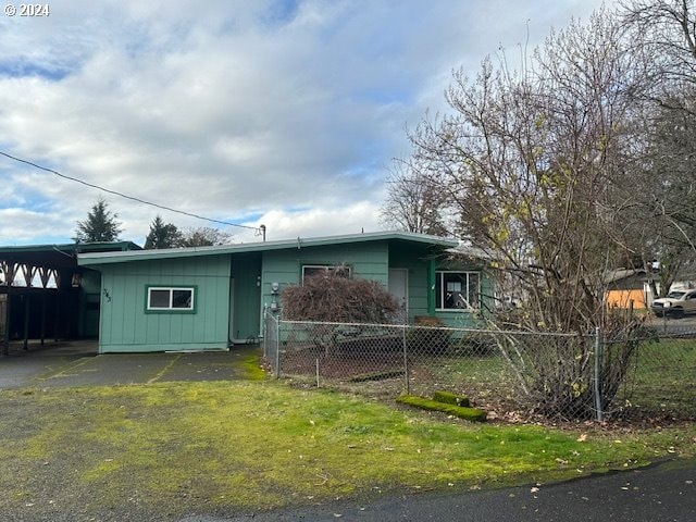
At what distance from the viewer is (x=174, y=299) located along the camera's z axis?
1434cm

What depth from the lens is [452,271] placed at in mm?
16125

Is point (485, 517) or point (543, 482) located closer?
point (485, 517)

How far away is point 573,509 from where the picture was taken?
351 cm

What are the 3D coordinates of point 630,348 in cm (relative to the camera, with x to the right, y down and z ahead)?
(320, 99, 598)

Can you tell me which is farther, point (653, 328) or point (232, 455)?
point (653, 328)

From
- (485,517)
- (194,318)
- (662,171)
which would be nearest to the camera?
(485,517)

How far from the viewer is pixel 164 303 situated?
563 inches

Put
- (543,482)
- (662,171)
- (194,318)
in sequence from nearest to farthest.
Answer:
(543,482) → (662,171) → (194,318)

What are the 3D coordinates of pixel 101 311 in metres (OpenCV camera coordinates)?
(-6.54, 1.34, 14.02)

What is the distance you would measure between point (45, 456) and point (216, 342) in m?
9.69

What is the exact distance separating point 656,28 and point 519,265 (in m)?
8.07

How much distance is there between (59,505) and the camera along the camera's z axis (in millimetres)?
3617

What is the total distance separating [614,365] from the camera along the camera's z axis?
602 centimetres

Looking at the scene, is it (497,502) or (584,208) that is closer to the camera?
(497,502)

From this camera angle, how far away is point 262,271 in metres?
14.8

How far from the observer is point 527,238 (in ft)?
20.6

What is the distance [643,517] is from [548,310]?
10.00 feet

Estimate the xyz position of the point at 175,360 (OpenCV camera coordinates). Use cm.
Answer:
(-399, 231, 1223)

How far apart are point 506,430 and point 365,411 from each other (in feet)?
5.59

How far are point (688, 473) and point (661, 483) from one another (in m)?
0.41

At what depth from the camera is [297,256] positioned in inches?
590

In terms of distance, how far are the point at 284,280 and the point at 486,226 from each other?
8986mm
